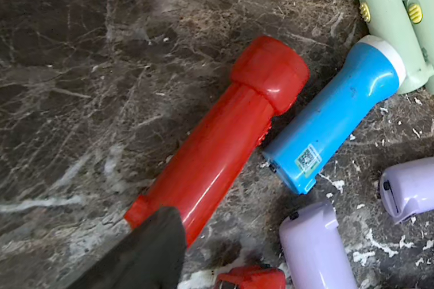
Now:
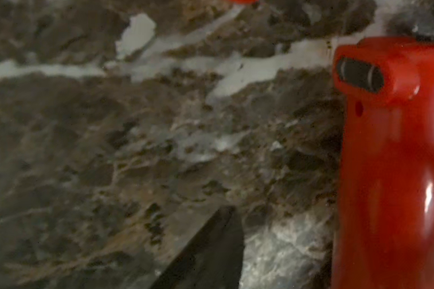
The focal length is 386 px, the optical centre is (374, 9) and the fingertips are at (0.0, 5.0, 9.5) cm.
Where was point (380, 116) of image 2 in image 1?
out of view
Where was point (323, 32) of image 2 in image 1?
[210, 265]
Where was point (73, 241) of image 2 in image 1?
out of view
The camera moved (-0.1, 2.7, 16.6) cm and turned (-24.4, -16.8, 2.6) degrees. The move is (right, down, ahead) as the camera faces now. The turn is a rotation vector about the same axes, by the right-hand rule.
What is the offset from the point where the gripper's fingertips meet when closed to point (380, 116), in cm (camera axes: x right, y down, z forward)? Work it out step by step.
Same point in image 1: out of view, so can't triangulate
Depth by eye ≈ 10.1 cm
Right of the camera ≈ 0.2 cm
Down from the camera ≈ 2.6 cm
Offset = (right, down, depth) − fingertips = (0.2, 2.6, 10.1) − (0.0, 5.0, 9.5) = (0.2, -2.4, 0.6) cm
If I closed now, would that point be between the fingertips? no
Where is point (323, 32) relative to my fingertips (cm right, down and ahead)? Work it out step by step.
Same point in image 1: (210, 265)
Lens distortion: small, but non-square pixels can throw off triangulation
Depth by eye ≈ 12.2 cm
Right of the camera = (x − centre x) × depth ÷ focal length = (323 − 374) × 12.2 ÷ 386 = -1.6 cm
Down from the camera = (y − centre y) × depth ÷ focal length = (32 − 9) × 12.2 ÷ 386 = 0.7 cm
Offset = (right, down, depth) − fingertips = (-1.6, 0.7, 12.2) − (0.0, 5.0, 9.5) = (-1.6, -4.3, 2.7) cm
If I closed now, would that point be between the fingertips? no
